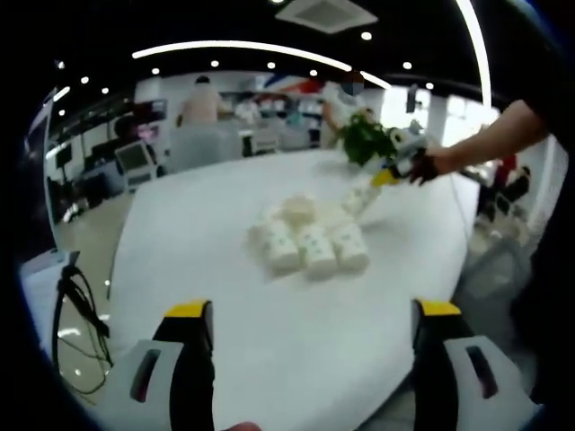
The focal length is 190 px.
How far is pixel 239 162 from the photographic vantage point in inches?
40.87

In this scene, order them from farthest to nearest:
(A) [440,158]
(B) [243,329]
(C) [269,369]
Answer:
(A) [440,158]
(B) [243,329]
(C) [269,369]

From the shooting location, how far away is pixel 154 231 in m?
0.412

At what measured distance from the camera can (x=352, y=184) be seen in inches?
30.82

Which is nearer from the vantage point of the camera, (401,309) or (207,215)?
(401,309)

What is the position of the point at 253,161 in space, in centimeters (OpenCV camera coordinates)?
(-30.2, -34.5, 105.8)

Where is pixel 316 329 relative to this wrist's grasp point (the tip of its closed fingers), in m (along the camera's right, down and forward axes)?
(0.019, 0.108, 0.119)

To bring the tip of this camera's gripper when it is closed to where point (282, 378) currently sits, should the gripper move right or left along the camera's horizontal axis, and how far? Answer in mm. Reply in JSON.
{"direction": "left", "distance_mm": 26}

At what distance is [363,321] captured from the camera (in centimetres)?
25.5

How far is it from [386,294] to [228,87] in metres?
5.197

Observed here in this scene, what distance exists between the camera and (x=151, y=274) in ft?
0.940

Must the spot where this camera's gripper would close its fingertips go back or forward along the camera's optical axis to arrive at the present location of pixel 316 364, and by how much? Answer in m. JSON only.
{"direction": "forward", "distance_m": 0.071}

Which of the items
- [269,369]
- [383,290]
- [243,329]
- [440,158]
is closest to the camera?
[269,369]

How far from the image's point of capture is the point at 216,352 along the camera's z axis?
0.192 m

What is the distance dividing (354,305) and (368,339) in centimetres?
6.6

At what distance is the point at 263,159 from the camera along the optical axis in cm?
110.3

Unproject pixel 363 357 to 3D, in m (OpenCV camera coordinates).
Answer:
(0.079, 0.187, 0.201)

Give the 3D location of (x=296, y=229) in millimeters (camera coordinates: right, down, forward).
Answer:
(-16, 18, 367)

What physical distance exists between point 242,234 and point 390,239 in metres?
0.363

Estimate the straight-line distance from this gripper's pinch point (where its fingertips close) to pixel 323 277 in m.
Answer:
0.220

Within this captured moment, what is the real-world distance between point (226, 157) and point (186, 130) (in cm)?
31.9

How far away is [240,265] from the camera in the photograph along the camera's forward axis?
13.65 inches

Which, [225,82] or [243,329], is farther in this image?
[225,82]

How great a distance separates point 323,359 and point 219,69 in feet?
17.573

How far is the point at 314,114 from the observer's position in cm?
500.8

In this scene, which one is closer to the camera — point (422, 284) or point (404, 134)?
point (422, 284)

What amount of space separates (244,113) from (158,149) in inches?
107.74
